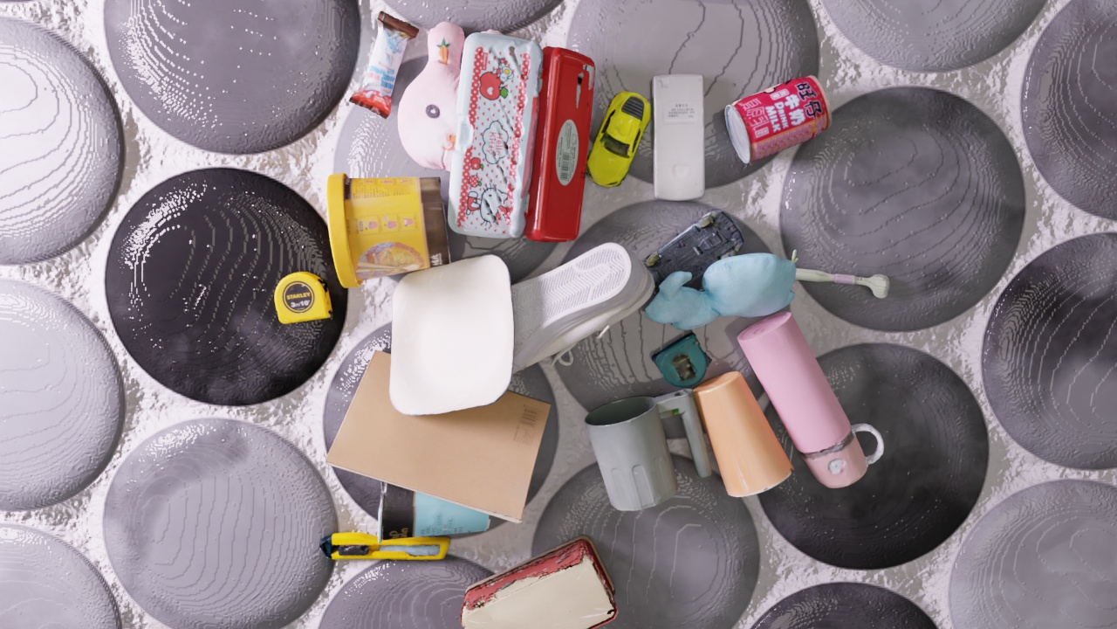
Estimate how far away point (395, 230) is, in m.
0.784
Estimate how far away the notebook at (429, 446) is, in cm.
86.8
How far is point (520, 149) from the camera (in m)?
0.794
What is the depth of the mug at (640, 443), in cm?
88.5
